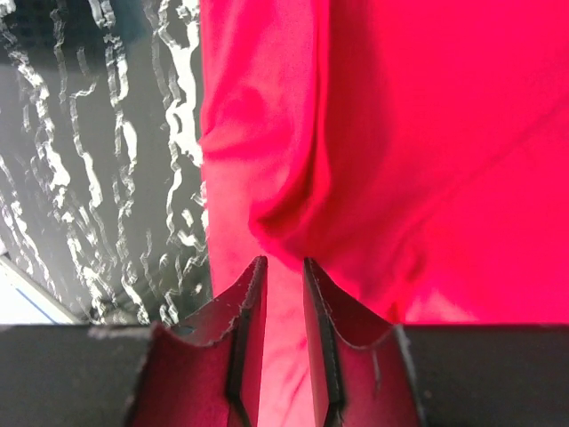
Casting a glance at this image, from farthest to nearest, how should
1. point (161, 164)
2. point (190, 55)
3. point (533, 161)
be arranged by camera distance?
point (161, 164), point (190, 55), point (533, 161)

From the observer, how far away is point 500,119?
0.114 meters

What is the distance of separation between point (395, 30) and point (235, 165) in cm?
9.5

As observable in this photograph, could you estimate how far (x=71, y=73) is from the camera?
0.232 meters

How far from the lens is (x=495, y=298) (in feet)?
0.454

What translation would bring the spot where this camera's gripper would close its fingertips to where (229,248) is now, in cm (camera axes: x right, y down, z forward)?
(-3.4, 0.0, 6.4)

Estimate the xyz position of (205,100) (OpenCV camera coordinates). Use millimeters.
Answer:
(-40, -57, 170)

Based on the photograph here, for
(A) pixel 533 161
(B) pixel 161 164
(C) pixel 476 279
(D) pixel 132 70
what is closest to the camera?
(A) pixel 533 161

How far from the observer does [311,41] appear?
0.126m

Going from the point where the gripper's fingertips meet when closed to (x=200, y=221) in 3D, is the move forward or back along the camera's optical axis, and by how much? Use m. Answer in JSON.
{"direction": "forward", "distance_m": 0.084}

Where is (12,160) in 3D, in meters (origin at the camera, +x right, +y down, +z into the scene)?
(-0.287, -0.059, 0.359)

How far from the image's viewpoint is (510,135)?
114mm

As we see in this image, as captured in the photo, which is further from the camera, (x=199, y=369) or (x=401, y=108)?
(x=401, y=108)

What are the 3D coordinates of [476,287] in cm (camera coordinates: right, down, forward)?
(7.7, 2.9, 14.1)

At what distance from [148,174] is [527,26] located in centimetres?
21.8

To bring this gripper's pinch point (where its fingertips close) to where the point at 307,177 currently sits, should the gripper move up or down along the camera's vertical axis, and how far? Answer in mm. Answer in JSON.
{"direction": "up", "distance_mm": 36}

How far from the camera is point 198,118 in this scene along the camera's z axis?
7.44 inches

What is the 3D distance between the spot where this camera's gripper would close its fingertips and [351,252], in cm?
3.2

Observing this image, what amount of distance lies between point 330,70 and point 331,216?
60 millimetres

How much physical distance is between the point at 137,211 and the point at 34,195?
19.1cm

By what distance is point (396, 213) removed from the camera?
5.67 inches

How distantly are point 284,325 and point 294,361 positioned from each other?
3.6cm

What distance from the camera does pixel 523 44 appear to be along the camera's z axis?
101mm

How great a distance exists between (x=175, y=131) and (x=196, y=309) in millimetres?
152

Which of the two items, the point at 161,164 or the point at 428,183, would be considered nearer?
the point at 428,183

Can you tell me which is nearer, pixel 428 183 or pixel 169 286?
pixel 428 183

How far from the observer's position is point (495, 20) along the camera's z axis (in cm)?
10.1
